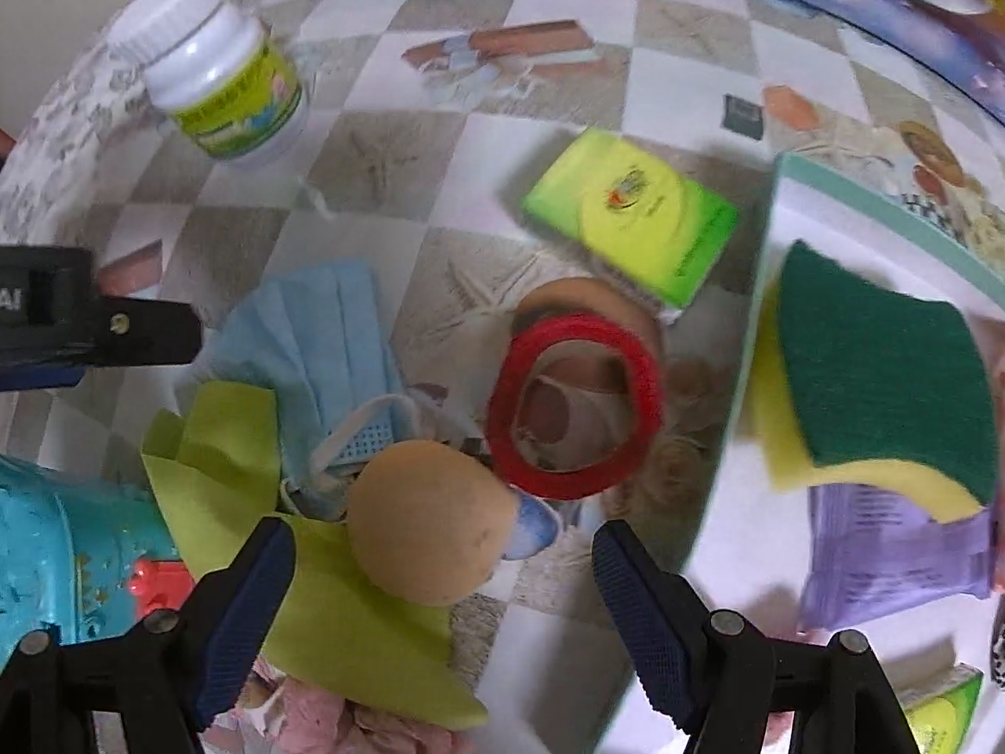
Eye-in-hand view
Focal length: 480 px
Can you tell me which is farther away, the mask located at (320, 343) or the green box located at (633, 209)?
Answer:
The mask
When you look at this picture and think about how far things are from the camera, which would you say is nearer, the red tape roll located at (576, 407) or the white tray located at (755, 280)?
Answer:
The white tray
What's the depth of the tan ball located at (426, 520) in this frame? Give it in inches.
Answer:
Approximately 5.3 in
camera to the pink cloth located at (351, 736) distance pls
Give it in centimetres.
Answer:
Approximately 12.7 cm
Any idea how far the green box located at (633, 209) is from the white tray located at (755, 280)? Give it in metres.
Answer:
Approximately 0.045 m
